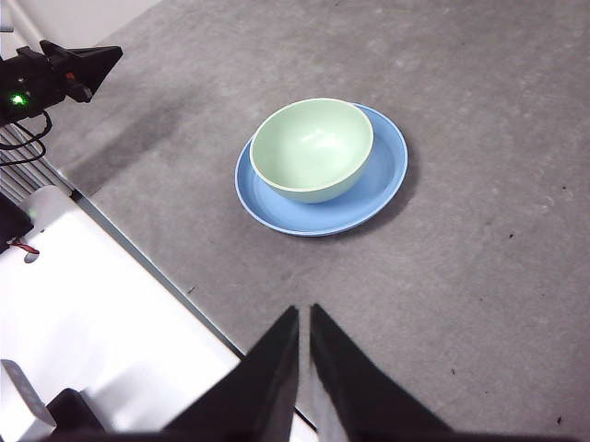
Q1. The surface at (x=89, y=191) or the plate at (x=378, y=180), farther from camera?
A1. the surface at (x=89, y=191)

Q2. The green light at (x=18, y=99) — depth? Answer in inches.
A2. roughly 17.5 in

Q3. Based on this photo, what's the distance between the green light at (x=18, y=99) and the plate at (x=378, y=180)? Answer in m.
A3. roughly 0.398 m

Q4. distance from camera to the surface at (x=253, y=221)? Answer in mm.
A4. roughly 479 mm

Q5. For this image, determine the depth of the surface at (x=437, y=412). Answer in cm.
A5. roughly 33.7 cm

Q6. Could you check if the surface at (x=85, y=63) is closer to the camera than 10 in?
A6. no

